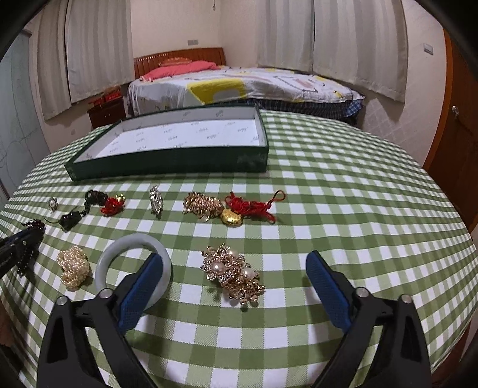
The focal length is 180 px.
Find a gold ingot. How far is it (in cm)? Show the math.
Pixel: (231, 218)
Endpoints: (221, 213), (241, 224)
Span in the image = √((241 − 221)² + (224 − 213)²) = 23 px
Actual span ≈ 2.0 cm
Depth = focal length × actual span / span in the image = 180 × 2.0 / 23 = 15.7 cm
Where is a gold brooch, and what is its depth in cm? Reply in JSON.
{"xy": [224, 264], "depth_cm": 11.8}
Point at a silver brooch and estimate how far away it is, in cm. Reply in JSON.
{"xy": [155, 195], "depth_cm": 18.1}
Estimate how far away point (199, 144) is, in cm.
27.8
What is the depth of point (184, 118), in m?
0.364
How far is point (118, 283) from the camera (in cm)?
11.7
